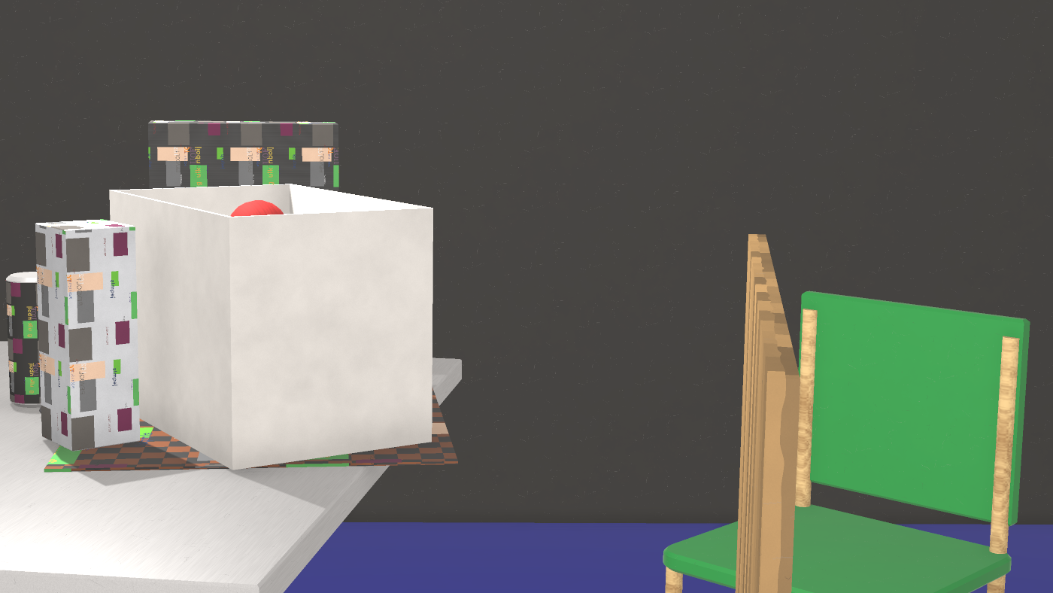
Q: Tell me the distance from the viewpoint to pixel column 101, row 265.
A: 1.40 m, roughly.
Q: what depth is the box at column 88, row 332 at
A: 1.40 m.
Q: What's the difference between how far pixel column 696, row 204 is and how far pixel column 138, row 193 is from the camera?
A: Around 2.57 m deeper.
Q: How far is pixel column 984, row 323 from where the picture was taken?
A: It's roughly 2.55 m from the lens.
Q: What's the distance to pixel column 438, row 377 from the camera position?
A: I'd estimate 1.77 m.
Q: Quick one: depth of pixel column 848, row 499?
A: Maybe 4.29 m.
Q: How far from the camera would you say pixel column 335, row 570 is?
A: Close to 3.84 m.
